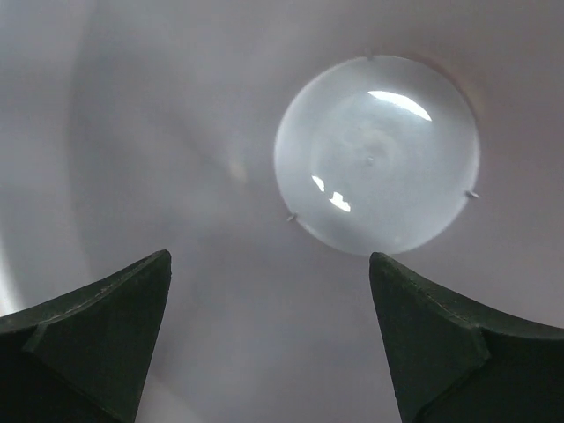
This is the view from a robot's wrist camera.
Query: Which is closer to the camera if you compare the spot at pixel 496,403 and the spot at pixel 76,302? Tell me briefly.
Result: Looks like the spot at pixel 496,403.
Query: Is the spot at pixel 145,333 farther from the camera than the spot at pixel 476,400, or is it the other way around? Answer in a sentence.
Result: The more distant is the spot at pixel 145,333.
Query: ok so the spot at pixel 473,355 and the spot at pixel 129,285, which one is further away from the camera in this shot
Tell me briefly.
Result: Looks like the spot at pixel 129,285.
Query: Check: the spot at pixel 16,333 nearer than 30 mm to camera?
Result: nope
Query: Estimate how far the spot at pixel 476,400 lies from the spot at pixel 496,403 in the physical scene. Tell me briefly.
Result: Approximately 5 mm.
